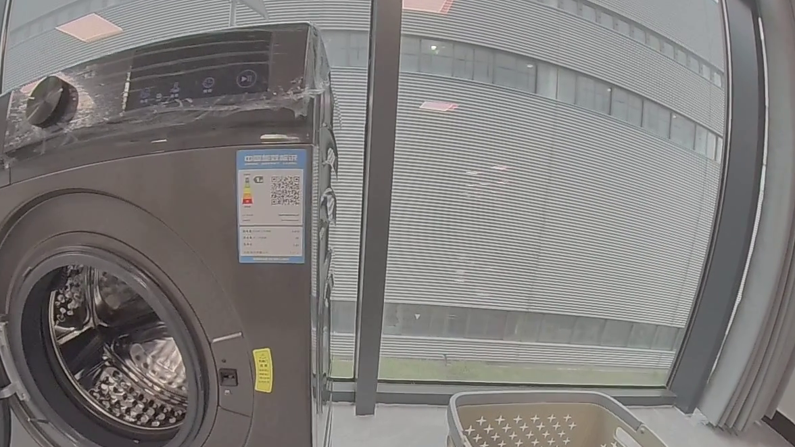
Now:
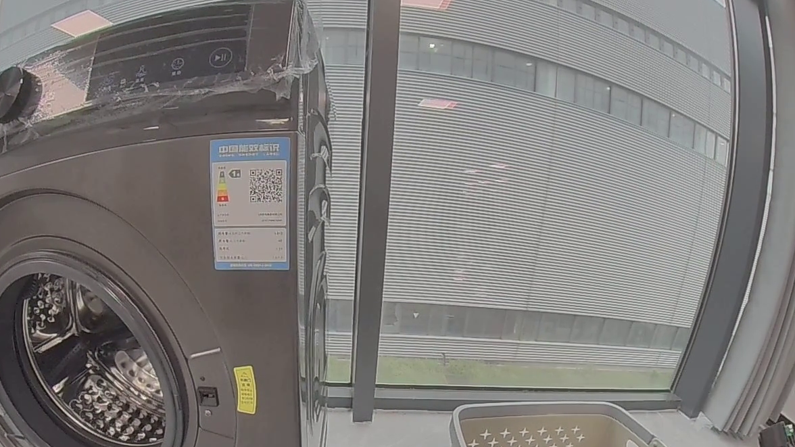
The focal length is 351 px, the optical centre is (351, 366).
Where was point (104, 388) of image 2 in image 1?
[119, 379]
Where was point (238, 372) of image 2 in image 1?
[257, 354]
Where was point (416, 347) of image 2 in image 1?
[418, 348]
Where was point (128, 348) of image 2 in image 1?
[143, 341]
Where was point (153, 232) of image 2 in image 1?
[184, 230]
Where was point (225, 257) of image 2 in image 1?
[248, 251]
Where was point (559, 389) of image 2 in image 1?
[556, 385]
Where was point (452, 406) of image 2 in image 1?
[450, 396]
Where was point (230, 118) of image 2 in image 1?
[254, 132]
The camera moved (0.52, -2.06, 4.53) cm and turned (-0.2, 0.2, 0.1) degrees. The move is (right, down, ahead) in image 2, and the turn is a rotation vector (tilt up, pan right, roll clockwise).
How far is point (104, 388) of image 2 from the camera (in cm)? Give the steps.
Match in image 1: (119, 379)
Lens distortion: too large to triangulate
Depth ≈ 65.7 cm
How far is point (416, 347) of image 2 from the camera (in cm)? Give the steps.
Match in image 1: (418, 348)
Lens distortion: small
With the camera's turn undone = (418, 348) rotated by (0.2, -0.2, -0.1) degrees = (417, 347)
Disparity in x = 417 - 416 = 1 px, too small to triangulate
Depth ≈ 119.1 cm
